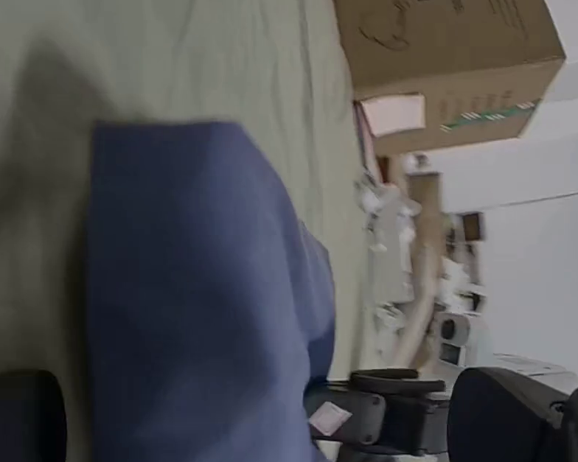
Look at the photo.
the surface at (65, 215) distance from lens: 106 millimetres.
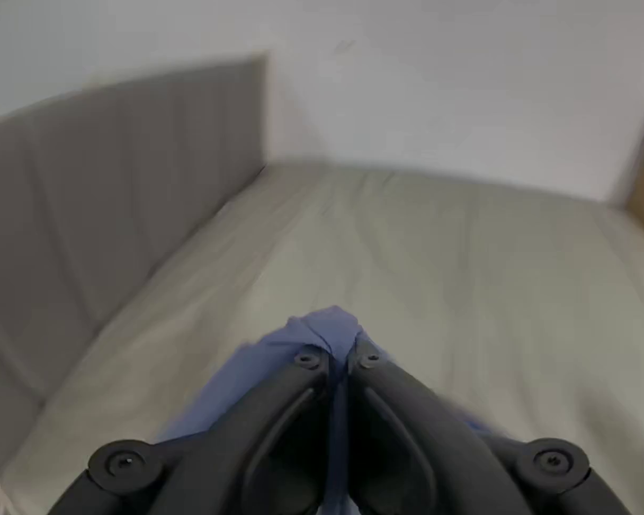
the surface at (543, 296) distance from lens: 476 millimetres.
